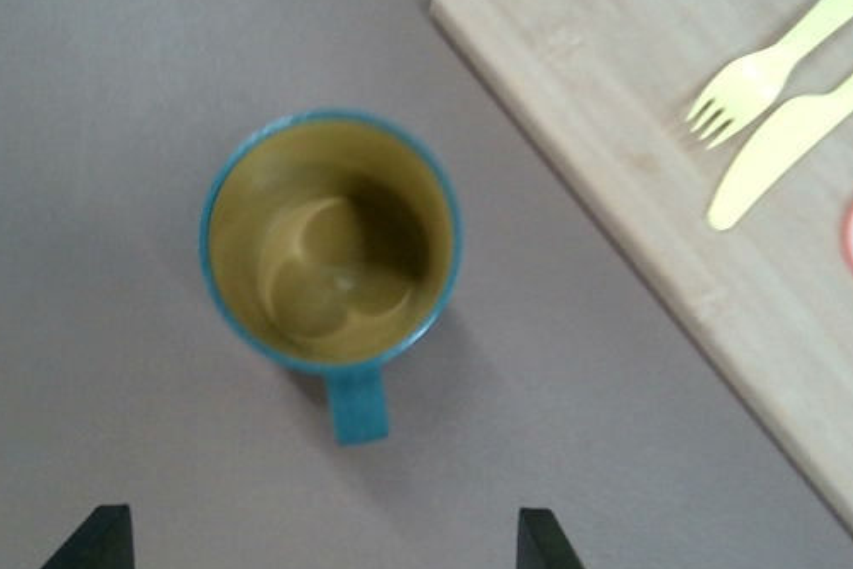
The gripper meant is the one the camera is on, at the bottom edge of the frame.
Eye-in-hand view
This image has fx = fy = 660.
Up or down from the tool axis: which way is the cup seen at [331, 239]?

up

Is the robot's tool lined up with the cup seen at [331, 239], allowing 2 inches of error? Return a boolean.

false

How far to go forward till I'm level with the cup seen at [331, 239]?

5.7 inches

